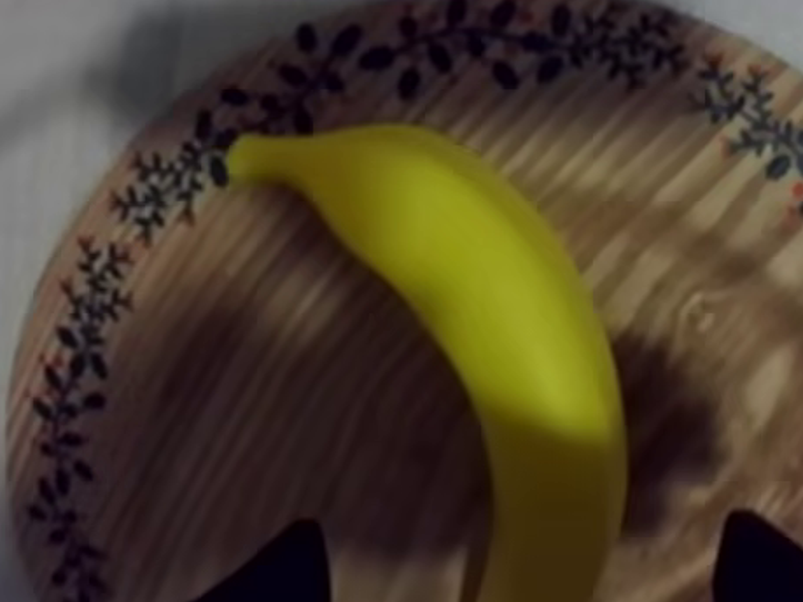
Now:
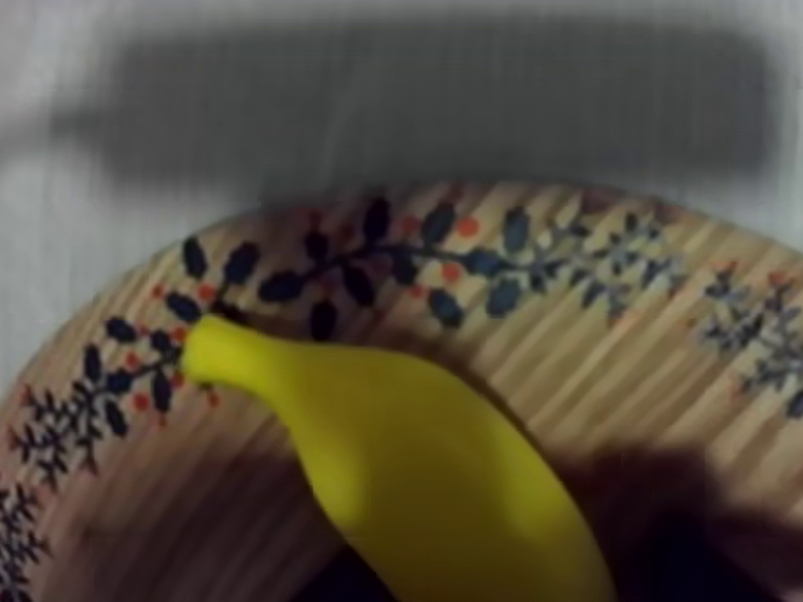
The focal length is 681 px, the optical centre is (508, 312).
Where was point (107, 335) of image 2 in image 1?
[224, 94]
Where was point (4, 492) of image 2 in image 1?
[95, 253]
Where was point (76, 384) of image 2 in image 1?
[188, 138]
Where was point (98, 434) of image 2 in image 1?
[204, 180]
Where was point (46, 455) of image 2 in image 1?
[148, 207]
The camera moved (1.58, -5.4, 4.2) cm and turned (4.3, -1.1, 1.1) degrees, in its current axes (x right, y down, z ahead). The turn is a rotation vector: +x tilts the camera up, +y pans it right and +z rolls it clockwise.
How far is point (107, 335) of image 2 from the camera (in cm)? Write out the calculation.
Same point in image 1: (224, 94)
Lens distortion: too large to triangulate
Depth by eye ≈ 14.2 cm
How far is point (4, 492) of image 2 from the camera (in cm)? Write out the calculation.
Same point in image 1: (95, 253)
Lens distortion: too large to triangulate
Depth by eye ≈ 14.6 cm
